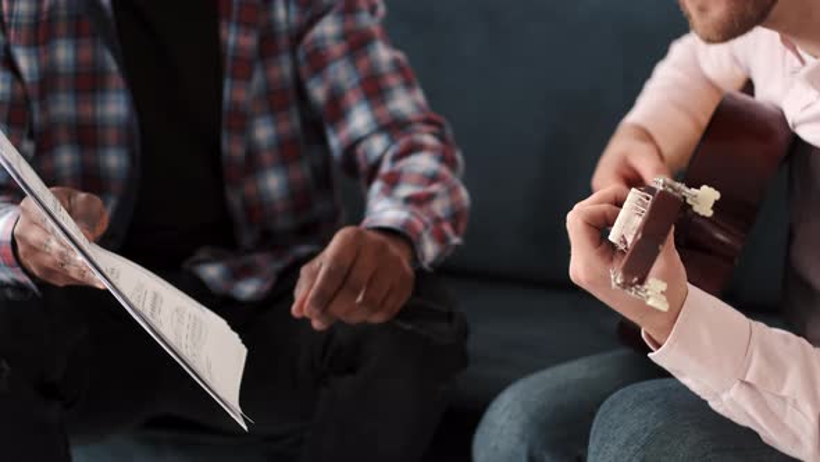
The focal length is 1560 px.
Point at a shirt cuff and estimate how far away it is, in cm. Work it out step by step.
Location: (705, 343)
Edge pixels: (690, 379), (723, 302)
Size in the image = √((723 - 690)² + (379 - 302)²) = 84 px
Actual size ≈ 10.0 cm
Depth = focal length × actual size / size in the image = 1560 × 10.0 / 84 = 185.7 cm
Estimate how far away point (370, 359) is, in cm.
230.6
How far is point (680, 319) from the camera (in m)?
1.870
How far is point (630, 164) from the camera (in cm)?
229.1
